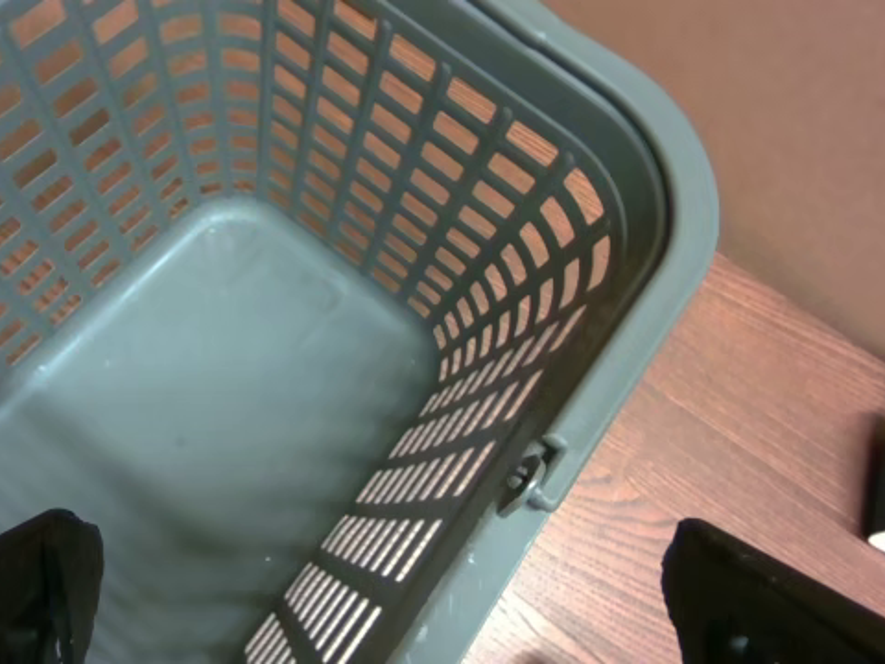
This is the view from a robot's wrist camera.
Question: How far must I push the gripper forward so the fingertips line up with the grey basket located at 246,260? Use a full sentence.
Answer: For the fingertips to be even with the grey basket located at 246,260, the arm must advance 371 millimeters.

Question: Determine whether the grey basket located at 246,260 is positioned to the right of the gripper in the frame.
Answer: nope

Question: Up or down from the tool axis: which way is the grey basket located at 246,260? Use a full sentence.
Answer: For pointing at the grey basket located at 246,260, the required vertical shift in the end effector's frame is down.

